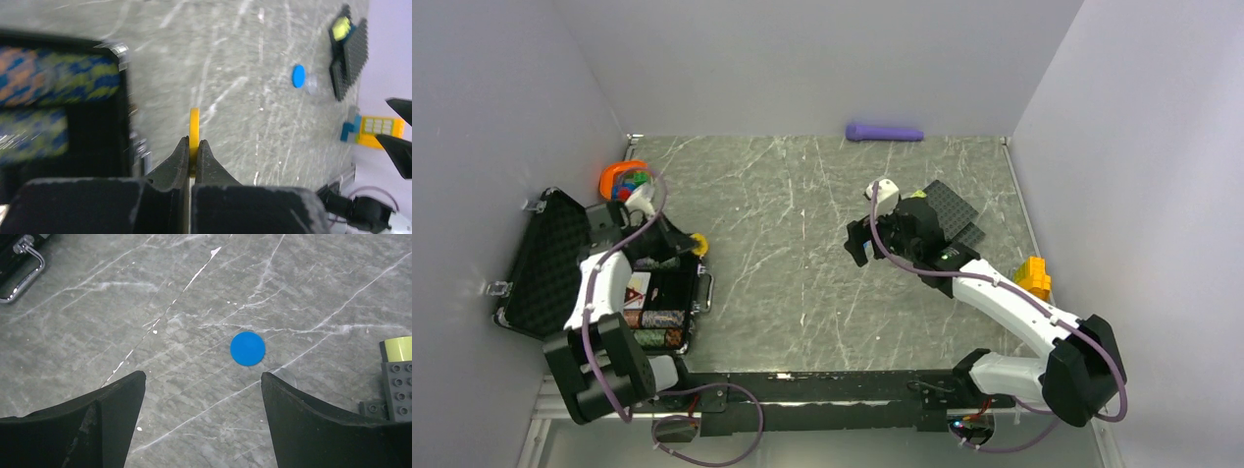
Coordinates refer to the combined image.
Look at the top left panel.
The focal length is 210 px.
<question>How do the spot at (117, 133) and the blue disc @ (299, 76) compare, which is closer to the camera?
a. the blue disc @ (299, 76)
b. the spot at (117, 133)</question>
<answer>b.</answer>
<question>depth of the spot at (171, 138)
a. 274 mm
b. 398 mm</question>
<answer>a.</answer>
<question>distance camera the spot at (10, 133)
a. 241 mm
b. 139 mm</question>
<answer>b.</answer>
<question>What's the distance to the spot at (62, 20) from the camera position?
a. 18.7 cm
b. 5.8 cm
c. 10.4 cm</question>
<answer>a.</answer>
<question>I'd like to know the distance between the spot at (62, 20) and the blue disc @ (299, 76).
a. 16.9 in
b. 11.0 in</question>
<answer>a.</answer>
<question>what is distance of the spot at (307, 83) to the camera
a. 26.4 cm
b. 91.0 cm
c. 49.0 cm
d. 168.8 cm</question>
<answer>c.</answer>
